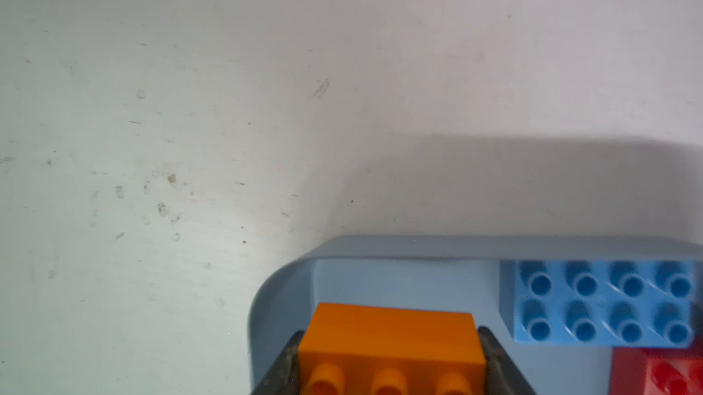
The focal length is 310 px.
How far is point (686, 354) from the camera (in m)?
0.120
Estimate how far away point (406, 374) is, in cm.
7.6
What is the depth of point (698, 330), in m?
0.132
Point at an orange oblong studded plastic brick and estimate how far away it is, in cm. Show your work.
Pixel: (389, 374)
Endpoints: (300, 376), (484, 376)
Apparent size = 484 − 300 = 184 px
True size ≈ 4.6 cm
Depth = focal length × true size / apparent size = 310 × 4.6 / 184 = 7.8 cm
